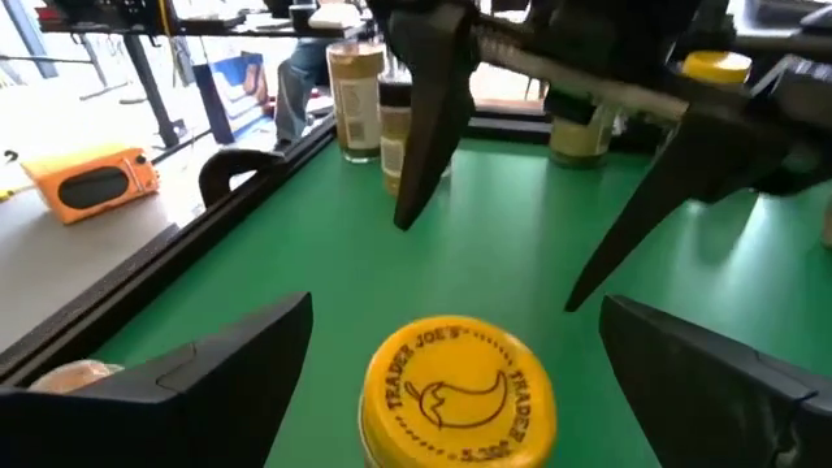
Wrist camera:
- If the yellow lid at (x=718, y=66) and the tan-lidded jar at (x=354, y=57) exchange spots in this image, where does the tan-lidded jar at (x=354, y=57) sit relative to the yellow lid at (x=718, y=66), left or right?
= right
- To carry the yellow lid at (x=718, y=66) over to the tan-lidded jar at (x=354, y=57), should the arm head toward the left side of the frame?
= yes
